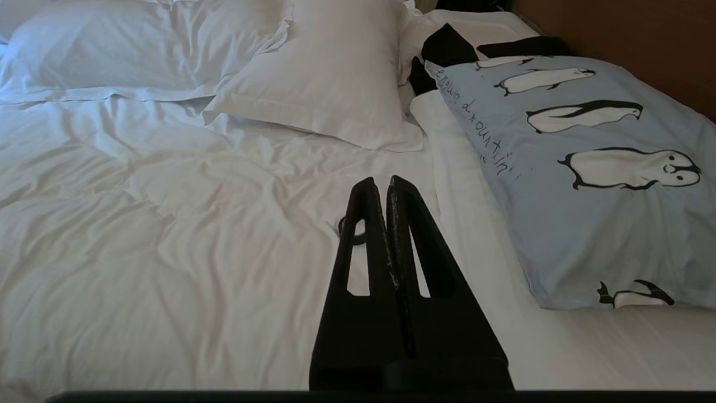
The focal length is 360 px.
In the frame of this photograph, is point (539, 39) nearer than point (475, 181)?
No

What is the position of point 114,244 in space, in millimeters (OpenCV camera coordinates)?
(-369, 64, 541)

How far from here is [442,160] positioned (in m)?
0.708

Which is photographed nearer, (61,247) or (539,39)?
(61,247)

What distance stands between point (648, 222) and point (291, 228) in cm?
46.1

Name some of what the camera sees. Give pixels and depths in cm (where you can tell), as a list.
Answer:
- bed (168, 223): 58.2 cm
- penguin pillow (582, 168): 38.6 cm
- black tape ring (360, 239)

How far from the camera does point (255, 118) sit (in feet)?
2.631

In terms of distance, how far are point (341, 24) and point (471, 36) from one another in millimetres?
562

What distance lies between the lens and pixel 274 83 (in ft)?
2.586

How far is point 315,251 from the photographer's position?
553 mm

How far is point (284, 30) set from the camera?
85.8 cm

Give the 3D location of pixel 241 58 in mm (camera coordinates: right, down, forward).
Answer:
(-286, -352, 873)

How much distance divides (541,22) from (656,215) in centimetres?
119.3

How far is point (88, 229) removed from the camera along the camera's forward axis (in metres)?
0.562

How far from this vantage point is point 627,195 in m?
0.351

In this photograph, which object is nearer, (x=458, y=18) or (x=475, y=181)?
(x=475, y=181)

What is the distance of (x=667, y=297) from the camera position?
0.335 meters

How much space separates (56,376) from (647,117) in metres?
0.743
